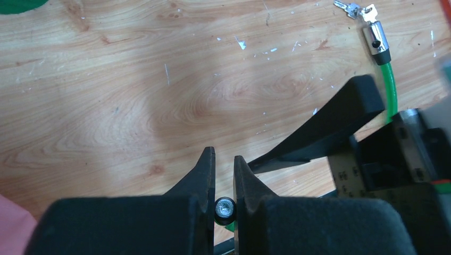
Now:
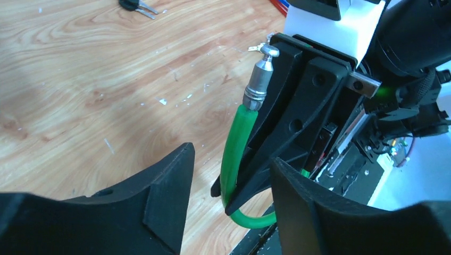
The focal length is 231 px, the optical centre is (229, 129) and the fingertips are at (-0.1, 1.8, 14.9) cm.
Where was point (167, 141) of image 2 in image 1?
[229, 94]
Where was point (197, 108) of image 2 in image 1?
[276, 67]
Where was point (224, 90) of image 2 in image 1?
[315, 58]
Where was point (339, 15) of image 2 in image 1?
out of view
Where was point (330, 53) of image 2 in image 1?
out of view
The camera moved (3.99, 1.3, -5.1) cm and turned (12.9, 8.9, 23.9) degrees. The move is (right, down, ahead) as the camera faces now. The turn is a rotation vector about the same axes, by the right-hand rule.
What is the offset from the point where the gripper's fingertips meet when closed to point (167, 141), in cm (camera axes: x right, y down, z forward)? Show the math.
In image 1: (229, 94)
Lens distortion: small
Without the rotation = (229, 94) rotated by (-12.9, -8.9, -23.9) degrees = (190, 155)
Shift in x = 190 - 167 = 23 px
Pixels from centre = 190 - 229 = -39 px
Depth = (focal length * move right - pixels from centre * move ahead) / shift = (231 * 3.99 - (-39) * (-5.1)) / 23 = (921.69 - 198.9) / 23 = 722.79 / 23 = 31.4 cm
Right of the camera = (x - centre x) * depth / focal length = (167 - 229) * 31.4 / 231 = -8.4 cm
Down from the camera = (y - centre y) * depth / focal length = (141 - 129) * 31.4 / 231 = 1.6 cm
Offset = (right, down, depth) - fingertips = (-8.4, 1.6, 31.4) - (-0.1, 1.8, 14.9) = (-8.3, -0.2, 16.5) cm
Between the fingers? no
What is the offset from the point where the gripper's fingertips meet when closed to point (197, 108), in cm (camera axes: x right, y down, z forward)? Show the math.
In image 1: (276, 67)
Lens distortion: small
Without the rotation = (276, 67) rotated by (-12.9, -8.9, -23.9) degrees = (222, 114)
Shift in x = 222 - 197 = 25 px
Pixels from centre = 222 - 229 = -7 px
Depth = (focal length * move right - pixels from centre * move ahead) / shift = (231 * 3.99 - (-7) * (-5.1)) / 25 = (921.69 - 35.7) / 25 = 885.99 / 25 = 35.4 cm
Right of the camera ≈ -4.9 cm
Down from the camera ≈ -3.4 cm
Offset = (right, down, depth) - fingertips = (-4.9, -3.4, 35.4) - (-0.1, 1.8, 14.9) = (-4.8, -5.2, 20.5) cm
Between the fingers? no
